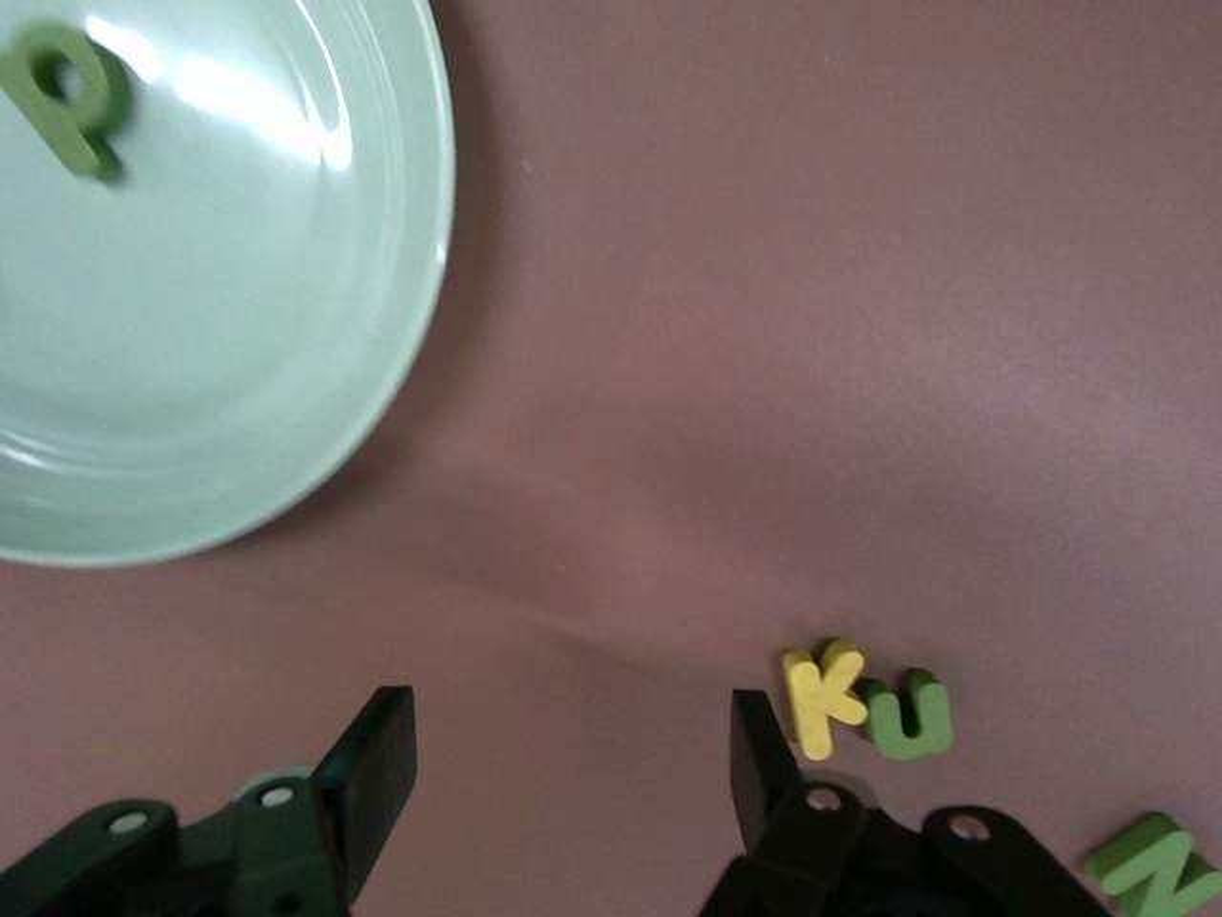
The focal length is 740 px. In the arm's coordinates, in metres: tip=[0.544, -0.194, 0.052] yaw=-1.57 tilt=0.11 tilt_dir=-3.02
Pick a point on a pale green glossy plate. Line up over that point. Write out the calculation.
Pale green glossy plate: pixel (214, 316)
Going straight down, the gripper lands at: (579, 635)
Offset right in the picture ≈ -0.093 m
Offset up in the picture ≈ 0.096 m
Picture right, in the arm's axes = (cos(yaw), sin(yaw)) = (cos(-1.57), sin(-1.57)) = (0.001, -1.000)
Picture up, in the arm's axes = (-sin(yaw), cos(yaw)) = (1.000, 0.001)
Move = offset right * picture right + offset up * picture up = -0.093 * (0.001, -1.000) + 0.096 * (1.000, 0.001) = (0.096, 0.093) m
Goal = tip + move = (0.544, -0.194) + (0.096, 0.093) = (0.640, -0.101) m
Length of the move = sqrt(0.096^2 + 0.093^2) = 0.134 m
Lined up before the move (within 0.02 m)? 0.134 >= 0.02, so no
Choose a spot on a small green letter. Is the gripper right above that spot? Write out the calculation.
Small green letter: pixel (73, 115)
Going straight down, the gripper lands at: (579, 635)
Offset right in the picture ≈ -0.118 m
Offset up in the picture ≈ 0.144 m
Picture right, in the arm's axes = (cos(yaw), sin(yaw)) = (cos(-1.57), sin(-1.57)) = (0.001, -1.000)
Picture up, in the arm's axes = (-sin(yaw), cos(yaw)) = (1.000, 0.001)
Move = offset right * picture right + offset up * picture up = -0.118 * (0.001, -1.000) + 0.144 * (1.000, 0.001) = (0.144, 0.118) m
Goal = tip + move = (0.544, -0.194) + (0.144, 0.118) = (0.688, -0.076) m
Length of the move = sqrt(0.144^2 + 0.118^2) = 0.186 m
Lined up (within 0.02 m)? 0.186 >= 0.02, so no
